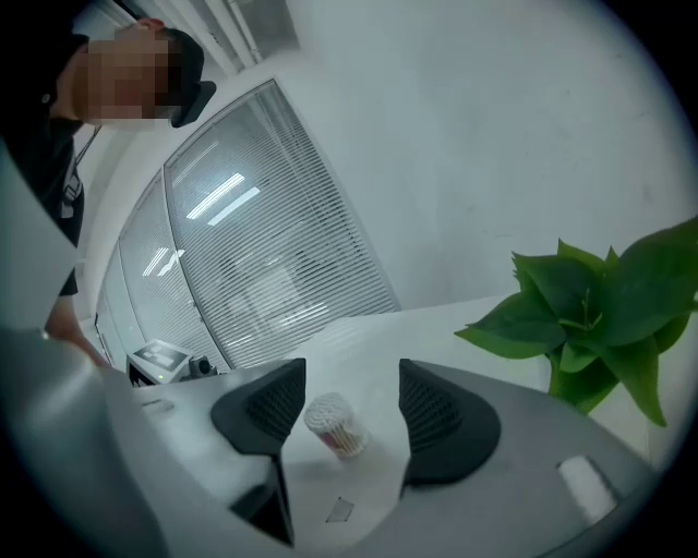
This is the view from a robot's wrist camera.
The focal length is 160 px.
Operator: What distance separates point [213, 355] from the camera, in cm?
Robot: About 87.0 cm from the camera.
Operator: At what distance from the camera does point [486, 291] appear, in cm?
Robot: 52.7 cm.
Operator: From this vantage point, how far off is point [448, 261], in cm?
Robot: 71.0 cm.
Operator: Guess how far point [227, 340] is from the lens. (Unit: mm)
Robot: I'd estimate 866 mm.
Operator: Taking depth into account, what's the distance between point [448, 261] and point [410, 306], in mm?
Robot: About 290 mm apart.
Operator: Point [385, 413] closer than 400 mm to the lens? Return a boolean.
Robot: true
